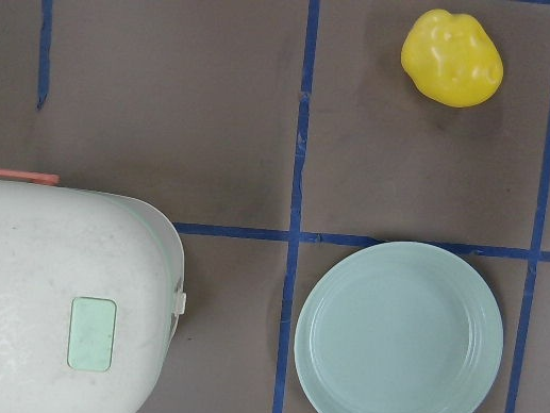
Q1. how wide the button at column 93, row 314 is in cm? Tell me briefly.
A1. About 2.5 cm across.

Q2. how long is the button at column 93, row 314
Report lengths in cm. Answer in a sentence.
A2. My estimate is 4.4 cm.

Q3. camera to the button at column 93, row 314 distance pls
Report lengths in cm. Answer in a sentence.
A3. It's 29.4 cm away.

